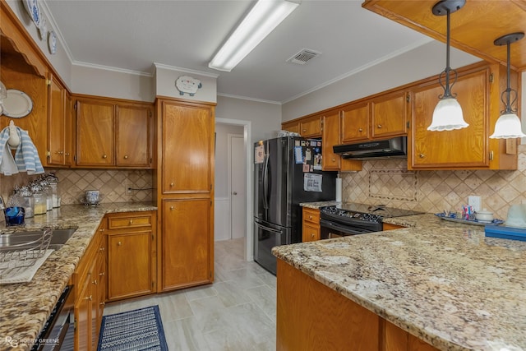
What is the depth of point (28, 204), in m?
2.105
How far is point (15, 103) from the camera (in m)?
1.873
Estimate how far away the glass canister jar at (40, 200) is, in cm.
222.3
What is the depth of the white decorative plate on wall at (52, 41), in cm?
201.4
